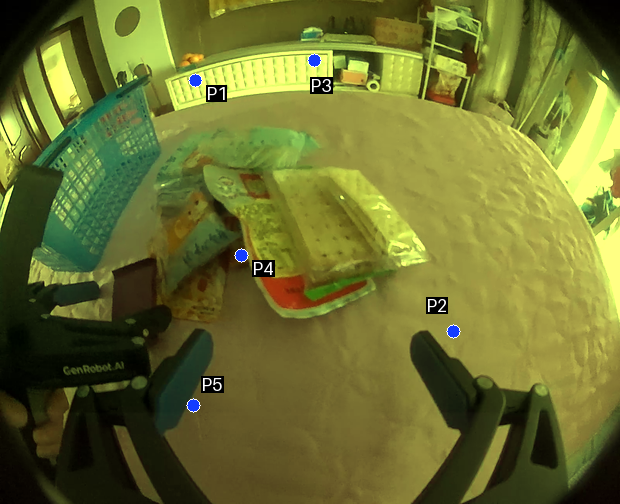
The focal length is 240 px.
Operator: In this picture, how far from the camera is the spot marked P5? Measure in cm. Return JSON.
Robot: {"answer_cm": 11.6}
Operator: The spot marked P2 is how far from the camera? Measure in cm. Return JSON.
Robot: {"answer_cm": 13.3}
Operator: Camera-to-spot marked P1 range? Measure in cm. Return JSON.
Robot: {"answer_cm": 109.1}
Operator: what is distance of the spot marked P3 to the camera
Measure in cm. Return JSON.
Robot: {"answer_cm": 104.4}
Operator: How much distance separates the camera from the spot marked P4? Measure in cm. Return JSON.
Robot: {"answer_cm": 16.2}
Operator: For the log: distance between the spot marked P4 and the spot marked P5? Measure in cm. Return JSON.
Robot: {"answer_cm": 10.8}
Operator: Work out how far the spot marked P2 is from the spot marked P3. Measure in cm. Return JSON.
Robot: {"answer_cm": 156.4}
